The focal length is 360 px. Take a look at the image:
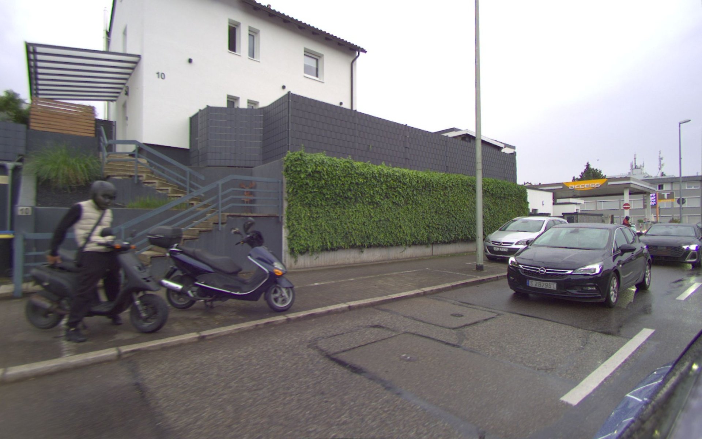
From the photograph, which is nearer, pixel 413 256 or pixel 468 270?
pixel 468 270

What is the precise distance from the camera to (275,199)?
980 centimetres

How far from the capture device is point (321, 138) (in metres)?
10.9

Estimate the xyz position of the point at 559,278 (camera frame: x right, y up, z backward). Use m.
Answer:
(3.74, -1.06, -6.35)

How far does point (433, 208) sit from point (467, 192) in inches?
91.2

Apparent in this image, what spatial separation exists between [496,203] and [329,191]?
9.28m

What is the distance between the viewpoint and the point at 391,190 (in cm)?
1160

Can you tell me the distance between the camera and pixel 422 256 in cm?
1271

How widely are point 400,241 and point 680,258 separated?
9340mm

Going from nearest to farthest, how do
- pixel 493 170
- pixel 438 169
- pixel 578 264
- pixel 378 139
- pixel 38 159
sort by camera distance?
pixel 578 264, pixel 38 159, pixel 378 139, pixel 438 169, pixel 493 170

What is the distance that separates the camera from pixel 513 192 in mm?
16964

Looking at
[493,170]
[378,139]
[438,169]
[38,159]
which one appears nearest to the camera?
[38,159]

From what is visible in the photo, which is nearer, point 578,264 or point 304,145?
point 578,264

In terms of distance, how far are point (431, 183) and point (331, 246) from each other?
4860mm

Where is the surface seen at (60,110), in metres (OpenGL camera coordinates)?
(-8.54, 3.01, -10.83)

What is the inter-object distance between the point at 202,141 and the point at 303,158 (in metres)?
4.13

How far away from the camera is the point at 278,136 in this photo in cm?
1066

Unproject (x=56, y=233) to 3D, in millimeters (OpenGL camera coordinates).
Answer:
(-3333, -201, -4178)

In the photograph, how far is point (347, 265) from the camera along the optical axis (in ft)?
33.9

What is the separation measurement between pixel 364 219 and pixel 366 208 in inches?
13.0

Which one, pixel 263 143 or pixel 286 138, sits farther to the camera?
pixel 263 143

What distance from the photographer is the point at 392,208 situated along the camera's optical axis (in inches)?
459

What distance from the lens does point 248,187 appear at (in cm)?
1095
